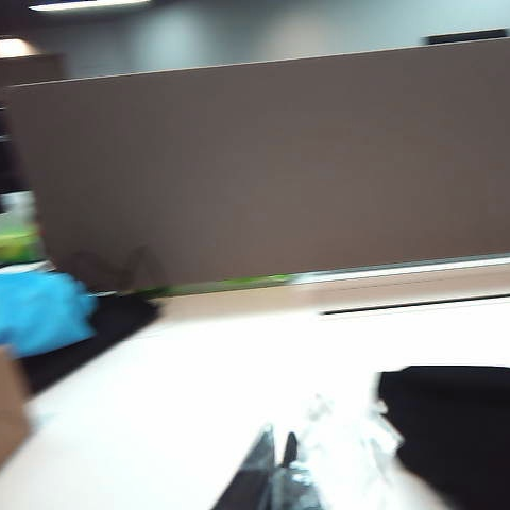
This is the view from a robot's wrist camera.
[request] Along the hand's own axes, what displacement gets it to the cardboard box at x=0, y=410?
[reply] left by 11.1 inches / down by 9.7 inches / forward by 9.4 inches
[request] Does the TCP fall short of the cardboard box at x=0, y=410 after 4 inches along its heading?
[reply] yep
